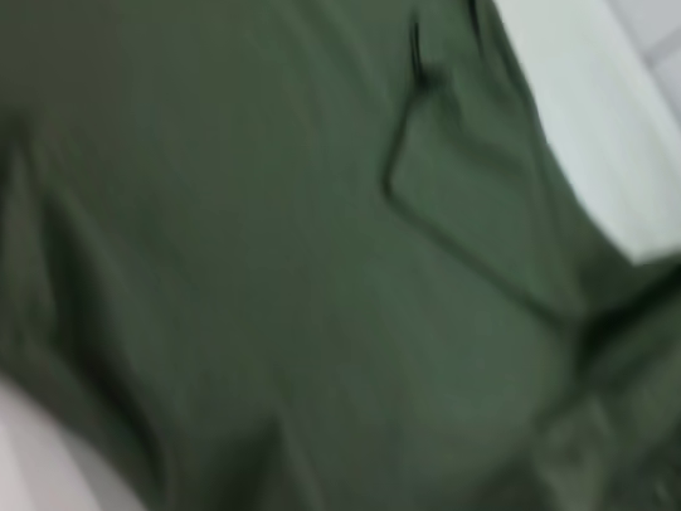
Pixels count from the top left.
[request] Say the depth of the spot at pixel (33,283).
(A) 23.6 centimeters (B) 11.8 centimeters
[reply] A
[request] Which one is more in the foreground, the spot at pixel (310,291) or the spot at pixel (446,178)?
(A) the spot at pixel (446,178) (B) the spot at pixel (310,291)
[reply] B
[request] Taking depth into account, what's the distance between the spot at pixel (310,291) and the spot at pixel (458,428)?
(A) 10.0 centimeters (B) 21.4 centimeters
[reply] A
